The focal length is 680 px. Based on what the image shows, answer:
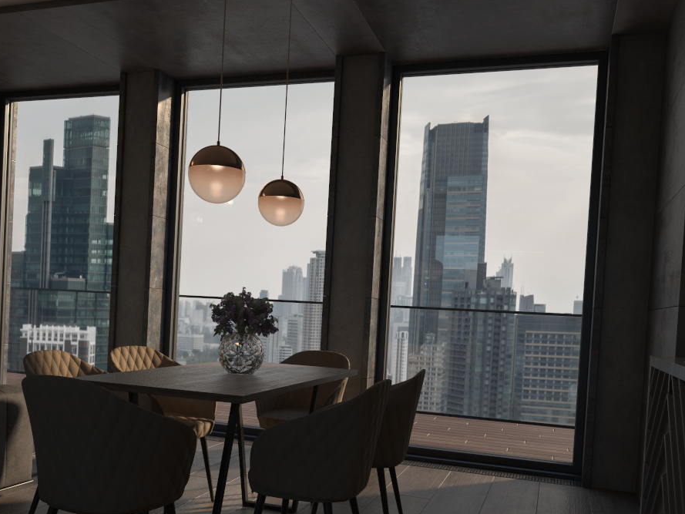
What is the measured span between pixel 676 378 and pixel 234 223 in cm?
387

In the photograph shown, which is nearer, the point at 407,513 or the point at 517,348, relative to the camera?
the point at 407,513

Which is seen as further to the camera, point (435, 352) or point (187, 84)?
point (187, 84)

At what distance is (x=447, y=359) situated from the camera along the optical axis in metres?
5.12

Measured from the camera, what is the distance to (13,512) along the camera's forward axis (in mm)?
3233

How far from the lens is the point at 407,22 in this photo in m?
4.68

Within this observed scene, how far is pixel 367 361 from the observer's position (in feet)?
16.4

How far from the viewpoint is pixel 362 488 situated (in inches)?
100

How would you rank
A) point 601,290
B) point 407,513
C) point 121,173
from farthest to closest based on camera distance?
point 121,173
point 601,290
point 407,513

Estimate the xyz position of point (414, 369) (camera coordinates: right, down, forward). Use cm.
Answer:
(56, 86, 519)

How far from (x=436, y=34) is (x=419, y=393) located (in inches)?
108

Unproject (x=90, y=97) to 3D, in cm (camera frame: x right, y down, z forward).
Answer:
(-229, -144, 632)

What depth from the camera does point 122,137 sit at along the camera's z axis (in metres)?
5.82

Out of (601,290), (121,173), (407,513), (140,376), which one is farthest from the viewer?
(121,173)

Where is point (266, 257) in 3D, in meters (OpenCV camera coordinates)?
(-0.63, 0.01, 5.65)

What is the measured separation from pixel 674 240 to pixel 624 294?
97 cm

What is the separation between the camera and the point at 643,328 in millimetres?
4503

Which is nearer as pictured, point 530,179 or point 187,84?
point 530,179

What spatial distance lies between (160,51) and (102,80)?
1039 millimetres

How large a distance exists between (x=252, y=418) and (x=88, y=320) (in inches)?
72.4

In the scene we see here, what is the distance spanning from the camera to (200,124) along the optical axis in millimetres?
5946

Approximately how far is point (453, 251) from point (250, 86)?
7.23 ft

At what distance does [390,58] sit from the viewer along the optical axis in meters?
5.31
